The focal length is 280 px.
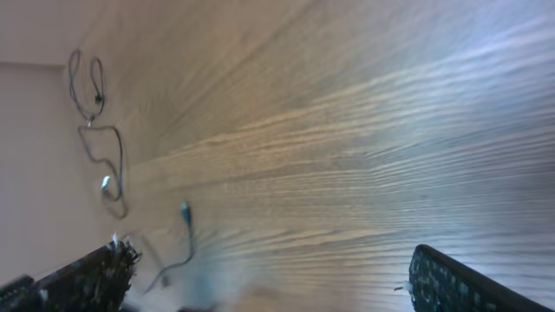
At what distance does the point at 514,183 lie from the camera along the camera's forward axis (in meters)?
0.233

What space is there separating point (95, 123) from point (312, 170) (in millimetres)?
744

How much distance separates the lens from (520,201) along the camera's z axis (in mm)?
233

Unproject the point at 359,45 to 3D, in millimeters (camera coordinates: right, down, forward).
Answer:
(89, -115, 295)

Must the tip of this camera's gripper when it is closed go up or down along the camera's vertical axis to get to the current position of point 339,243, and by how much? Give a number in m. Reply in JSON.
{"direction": "down", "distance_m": 0.078}

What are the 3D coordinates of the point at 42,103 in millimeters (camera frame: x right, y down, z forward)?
(-736, -162, 880)

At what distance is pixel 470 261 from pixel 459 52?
0.193m

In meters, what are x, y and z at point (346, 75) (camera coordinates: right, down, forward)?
(0.079, -0.087, 0.310)

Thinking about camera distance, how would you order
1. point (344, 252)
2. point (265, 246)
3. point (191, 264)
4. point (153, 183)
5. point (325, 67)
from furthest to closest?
point (153, 183)
point (191, 264)
point (265, 246)
point (344, 252)
point (325, 67)

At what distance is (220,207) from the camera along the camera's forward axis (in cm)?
49.9

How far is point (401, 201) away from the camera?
29.6 cm

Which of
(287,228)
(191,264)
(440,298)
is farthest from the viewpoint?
(191,264)

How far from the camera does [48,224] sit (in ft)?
2.807

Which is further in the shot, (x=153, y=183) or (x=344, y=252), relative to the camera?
(x=153, y=183)

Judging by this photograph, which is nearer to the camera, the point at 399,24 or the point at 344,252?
the point at 399,24

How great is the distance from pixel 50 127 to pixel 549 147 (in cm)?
114.8

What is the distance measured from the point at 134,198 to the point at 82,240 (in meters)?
0.365

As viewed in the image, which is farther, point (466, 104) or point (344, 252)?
point (344, 252)

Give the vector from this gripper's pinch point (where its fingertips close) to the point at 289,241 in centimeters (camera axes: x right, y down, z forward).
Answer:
(2.1, 9.1, 31.4)

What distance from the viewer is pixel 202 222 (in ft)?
1.795

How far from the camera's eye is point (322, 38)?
1.054ft

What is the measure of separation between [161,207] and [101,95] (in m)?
0.373

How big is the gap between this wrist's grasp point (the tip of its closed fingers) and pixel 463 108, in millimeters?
238

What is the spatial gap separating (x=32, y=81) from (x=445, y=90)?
3.643 feet

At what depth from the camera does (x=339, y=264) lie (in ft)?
1.182

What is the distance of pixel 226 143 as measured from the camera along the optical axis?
1.504 ft

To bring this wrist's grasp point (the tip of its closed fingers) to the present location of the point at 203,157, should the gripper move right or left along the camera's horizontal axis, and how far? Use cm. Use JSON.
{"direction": "left", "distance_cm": 12.9}
